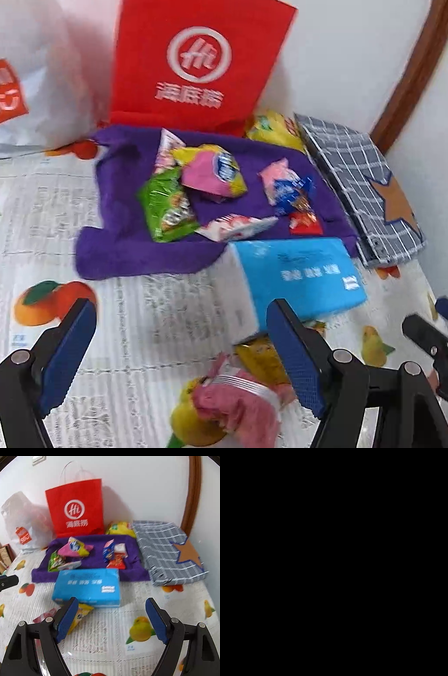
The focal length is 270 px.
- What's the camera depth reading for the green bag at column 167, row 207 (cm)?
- 26.9 centimetres
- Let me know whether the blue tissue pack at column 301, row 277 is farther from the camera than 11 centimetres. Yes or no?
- Yes
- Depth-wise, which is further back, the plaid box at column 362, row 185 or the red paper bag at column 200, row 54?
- The plaid box
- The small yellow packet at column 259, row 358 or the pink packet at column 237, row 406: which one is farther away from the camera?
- The small yellow packet
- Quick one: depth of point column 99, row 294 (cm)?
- 22.5 centimetres
